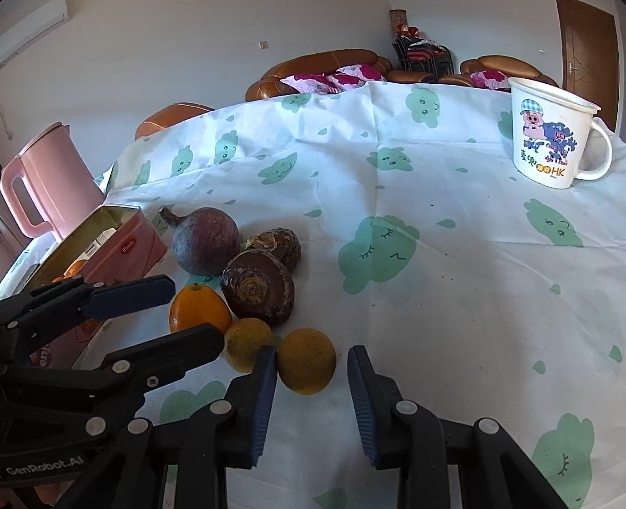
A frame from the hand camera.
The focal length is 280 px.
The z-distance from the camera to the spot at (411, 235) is 0.168 metres.
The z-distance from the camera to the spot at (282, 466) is 0.090 metres.
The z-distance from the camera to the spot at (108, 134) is 1.718 metres.
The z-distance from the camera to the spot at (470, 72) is 2.567 metres.
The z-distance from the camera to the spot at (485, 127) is 0.268 metres.
